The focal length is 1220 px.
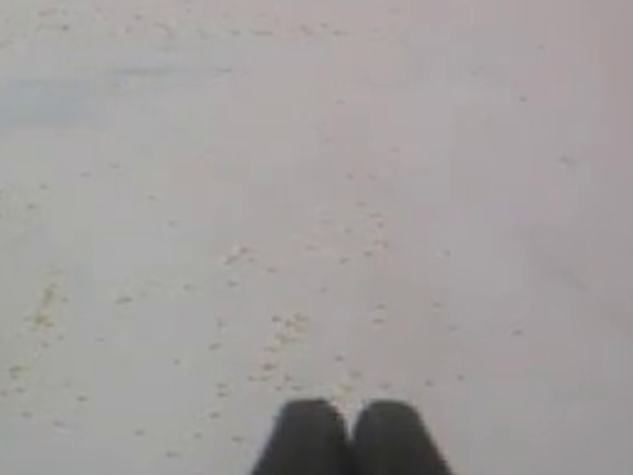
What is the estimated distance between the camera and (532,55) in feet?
1.656

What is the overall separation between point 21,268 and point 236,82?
0.132 meters

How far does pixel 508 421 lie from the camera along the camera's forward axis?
1.136 ft

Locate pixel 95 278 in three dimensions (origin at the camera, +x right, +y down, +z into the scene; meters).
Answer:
(-0.072, 0.013, 0.398)

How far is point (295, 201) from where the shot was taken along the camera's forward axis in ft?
1.404

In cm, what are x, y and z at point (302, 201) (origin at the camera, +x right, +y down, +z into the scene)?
(-0.5, -1.3, 42.8)

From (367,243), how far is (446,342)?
5.3 cm

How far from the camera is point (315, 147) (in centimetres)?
45.5

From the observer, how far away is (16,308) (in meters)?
0.387

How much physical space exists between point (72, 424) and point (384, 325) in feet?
0.321

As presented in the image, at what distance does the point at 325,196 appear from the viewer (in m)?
0.430

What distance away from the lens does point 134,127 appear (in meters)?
0.467

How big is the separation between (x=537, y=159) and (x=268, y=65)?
12.3cm

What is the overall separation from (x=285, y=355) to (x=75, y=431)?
0.214ft

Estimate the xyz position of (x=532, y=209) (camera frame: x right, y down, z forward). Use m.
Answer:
(0.075, -0.010, 0.423)

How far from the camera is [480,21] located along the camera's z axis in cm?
53.0

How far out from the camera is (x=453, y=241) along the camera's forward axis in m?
0.410
